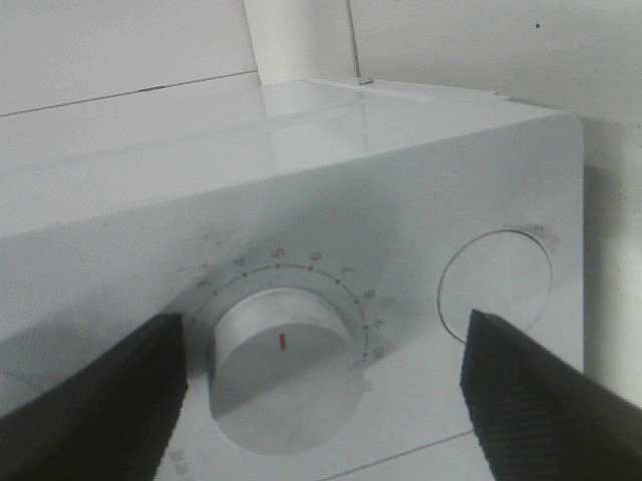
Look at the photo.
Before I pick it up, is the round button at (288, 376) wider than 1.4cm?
Yes.
